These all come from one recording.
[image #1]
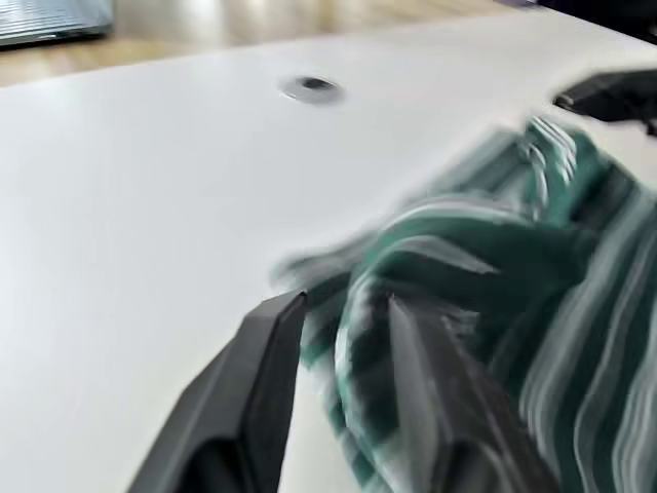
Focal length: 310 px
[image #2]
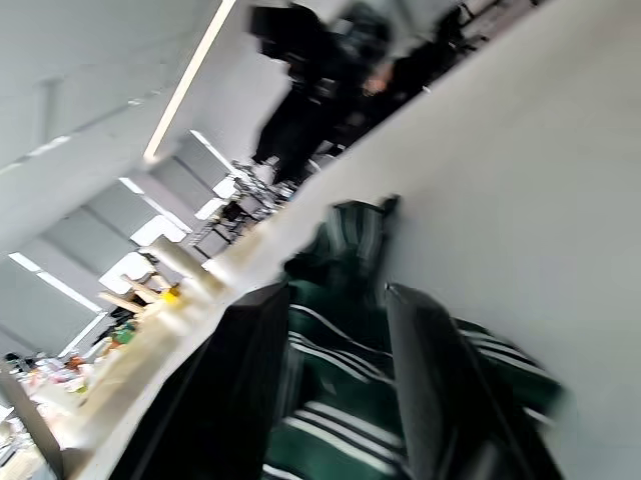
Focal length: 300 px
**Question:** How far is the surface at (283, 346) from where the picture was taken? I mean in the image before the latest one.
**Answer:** 0.074 m.

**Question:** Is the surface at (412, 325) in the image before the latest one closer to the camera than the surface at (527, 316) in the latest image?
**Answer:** Yes.

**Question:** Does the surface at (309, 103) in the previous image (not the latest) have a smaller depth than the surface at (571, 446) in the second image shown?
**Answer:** No.

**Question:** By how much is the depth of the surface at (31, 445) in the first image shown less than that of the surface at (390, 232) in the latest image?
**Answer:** 0.189 m.

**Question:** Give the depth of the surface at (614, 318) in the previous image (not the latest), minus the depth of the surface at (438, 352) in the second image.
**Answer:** 0.105 m.

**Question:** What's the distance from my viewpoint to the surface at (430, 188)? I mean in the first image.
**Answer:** 0.229 m.

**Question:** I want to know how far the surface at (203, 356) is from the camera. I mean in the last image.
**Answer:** 0.061 m.

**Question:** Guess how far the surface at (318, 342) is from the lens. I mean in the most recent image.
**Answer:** 0.189 m.

